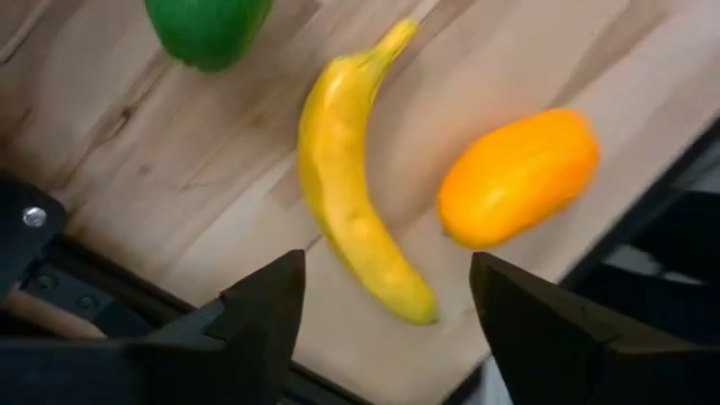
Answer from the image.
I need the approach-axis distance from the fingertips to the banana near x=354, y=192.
9 centimetres
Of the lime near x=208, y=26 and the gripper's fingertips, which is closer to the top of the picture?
the lime near x=208, y=26
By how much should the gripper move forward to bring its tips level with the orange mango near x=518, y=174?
10 centimetres
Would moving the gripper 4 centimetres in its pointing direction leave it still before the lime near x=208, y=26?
yes
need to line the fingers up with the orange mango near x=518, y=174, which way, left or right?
right
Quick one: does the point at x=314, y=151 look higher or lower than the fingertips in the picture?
higher
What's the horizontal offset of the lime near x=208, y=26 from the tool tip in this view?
7 centimetres left
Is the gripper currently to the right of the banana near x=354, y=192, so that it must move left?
yes
